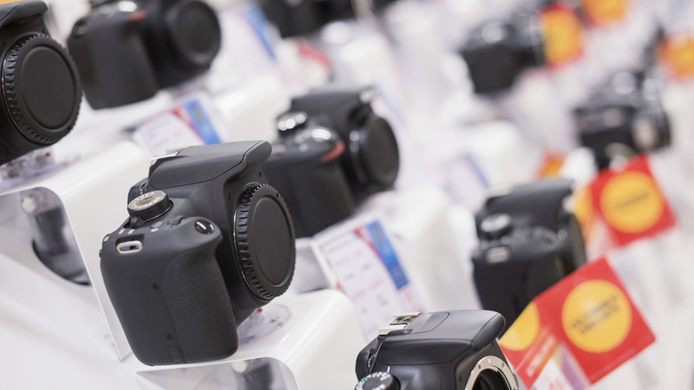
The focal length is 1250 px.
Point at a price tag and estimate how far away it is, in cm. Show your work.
Position in the image: (579, 326)
Edge pixels: (504, 349), (636, 308)
Span in the image = √((636 - 504)² + (349 - 308)²) = 138 px
Actual span ≈ 8.8 cm
Distance = focal length × actual span / span in the image = 1250 × 8.8 / 138 = 79.7 cm
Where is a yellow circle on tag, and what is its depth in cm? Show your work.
Position in the image: (596, 316)
Edge pixels: (590, 280), (603, 352)
Span in the image = √((603 - 590)² + (352 - 280)²) = 73 px
Actual span ≈ 4.6 cm
Distance = focal length × actual span / span in the image = 1250 × 4.6 / 73 = 78.8 cm
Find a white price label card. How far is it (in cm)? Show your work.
Position in the image: (369, 274)
Edge pixels: (343, 229), (391, 319)
Span in the image = √((391 - 343)² + (319 - 229)²) = 102 px
Actual span ≈ 7.1 cm
Distance = focal length × actual span / span in the image = 1250 × 7.1 / 102 = 87.0 cm
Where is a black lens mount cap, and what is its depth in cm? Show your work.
Position in the image: (264, 240)
Edge pixels: (257, 184), (271, 298)
Span in the image = √((271 - 257)² + (298 - 184)²) = 115 px
Actual span ≈ 6.4 cm
Distance = focal length × actual span / span in the image = 1250 × 6.4 / 115 = 69.6 cm
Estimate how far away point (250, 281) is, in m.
0.680
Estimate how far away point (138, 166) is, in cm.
79.2
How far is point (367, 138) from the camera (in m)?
0.883
